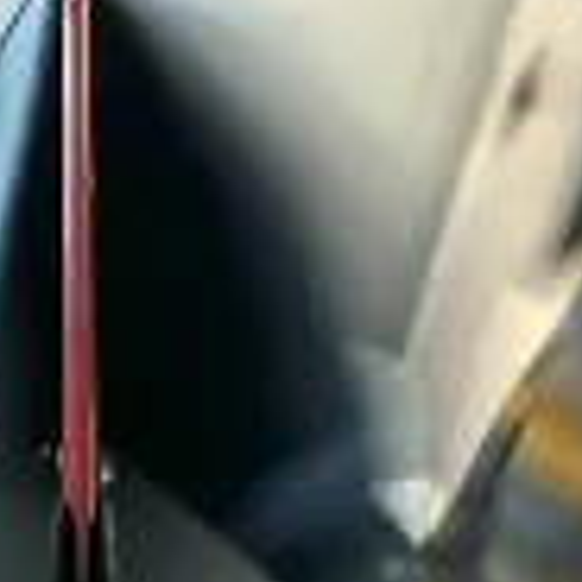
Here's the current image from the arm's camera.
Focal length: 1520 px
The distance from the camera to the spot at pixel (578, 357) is 95 centimetres.
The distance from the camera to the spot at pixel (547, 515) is 95 centimetres.
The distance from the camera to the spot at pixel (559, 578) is 95 centimetres.
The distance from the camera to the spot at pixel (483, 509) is 98 centimetres.
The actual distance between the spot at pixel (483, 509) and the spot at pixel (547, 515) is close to 5 centimetres.
